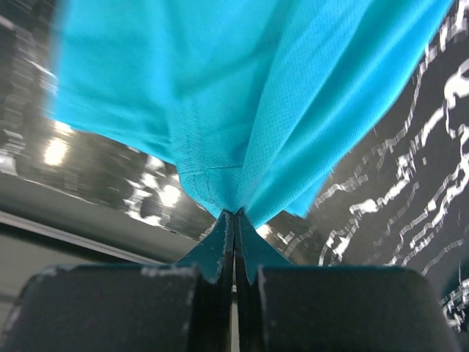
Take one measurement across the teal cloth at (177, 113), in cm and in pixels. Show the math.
Real size ≈ 19.5 cm
Endpoints: (53, 113), (384, 113)
Size in pixels = 384 − 53 = 331 px
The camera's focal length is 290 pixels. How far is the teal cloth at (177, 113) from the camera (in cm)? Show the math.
Depth = focal length × real size / size in pixels = 290 × 19.5 / 331 = 17.1 cm
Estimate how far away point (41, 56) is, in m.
0.151
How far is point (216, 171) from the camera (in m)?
0.165
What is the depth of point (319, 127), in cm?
16.7
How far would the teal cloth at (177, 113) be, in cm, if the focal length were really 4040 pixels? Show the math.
Depth = focal length × real size / size in pixels = 4040 × 19.5 / 331 = 238.0 cm
